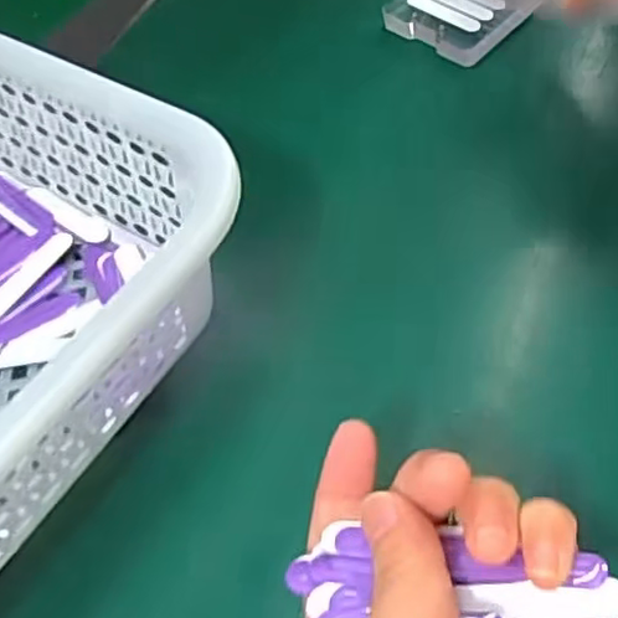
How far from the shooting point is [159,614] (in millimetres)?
287

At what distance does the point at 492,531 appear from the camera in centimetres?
20.4

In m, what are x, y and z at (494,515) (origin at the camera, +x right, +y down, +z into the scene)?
(0.053, 0.055, 0.209)

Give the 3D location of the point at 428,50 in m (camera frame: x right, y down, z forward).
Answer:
(0.068, -0.145, 0.392)

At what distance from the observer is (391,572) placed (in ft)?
0.68

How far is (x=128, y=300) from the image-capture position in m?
0.25

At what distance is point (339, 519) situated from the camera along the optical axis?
0.24m

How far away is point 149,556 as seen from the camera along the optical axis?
0.30 meters

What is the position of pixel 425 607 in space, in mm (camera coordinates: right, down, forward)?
(31, 71, 195)

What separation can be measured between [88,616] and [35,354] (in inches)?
4.14

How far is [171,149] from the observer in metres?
0.29

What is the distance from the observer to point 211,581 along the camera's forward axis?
29.2 cm

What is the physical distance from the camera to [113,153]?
0.32 metres
